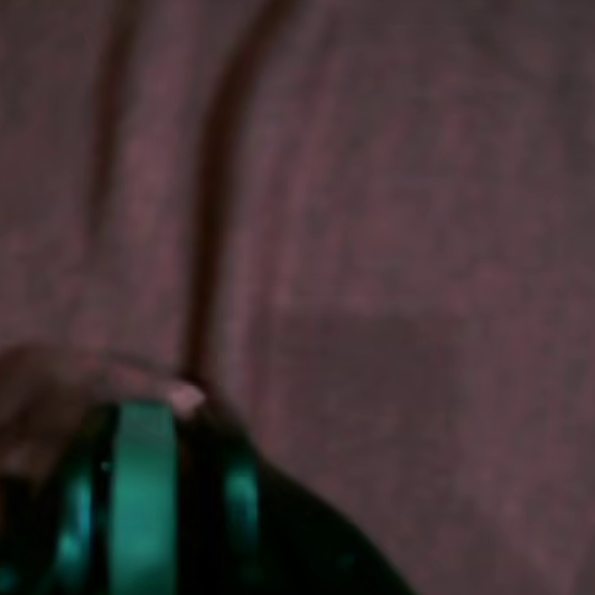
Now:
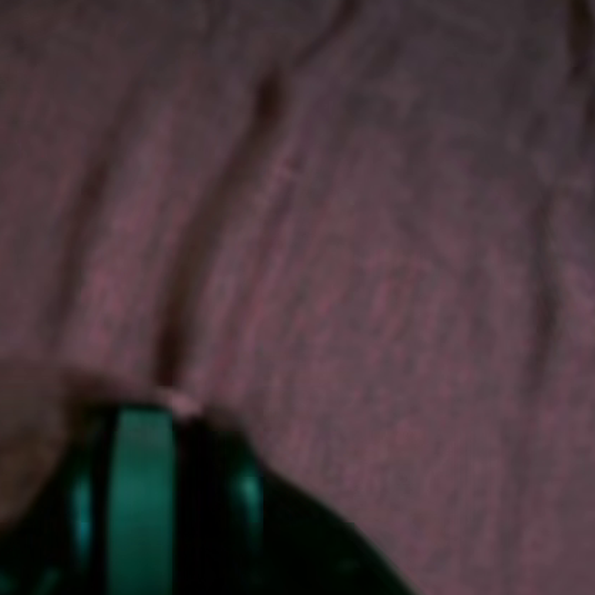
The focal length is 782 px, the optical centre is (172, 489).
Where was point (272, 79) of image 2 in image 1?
out of view
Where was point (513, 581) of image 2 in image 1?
out of view
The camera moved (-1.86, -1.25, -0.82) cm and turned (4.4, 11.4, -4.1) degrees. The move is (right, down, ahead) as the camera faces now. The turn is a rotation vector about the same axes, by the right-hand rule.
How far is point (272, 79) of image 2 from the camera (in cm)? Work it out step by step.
Match in image 1: out of view, so can't triangulate
Depth by eye ≈ 18.0 cm
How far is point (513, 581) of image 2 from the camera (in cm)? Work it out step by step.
Match in image 1: out of view, so can't triangulate
Depth by eye ≈ 16.5 cm
